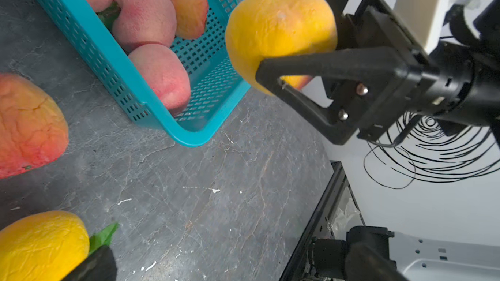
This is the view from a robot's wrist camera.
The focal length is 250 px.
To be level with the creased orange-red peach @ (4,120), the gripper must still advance 8.5cm.
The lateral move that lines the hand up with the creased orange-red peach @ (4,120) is 15.3cm left.
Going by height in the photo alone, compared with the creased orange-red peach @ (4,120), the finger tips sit lower.
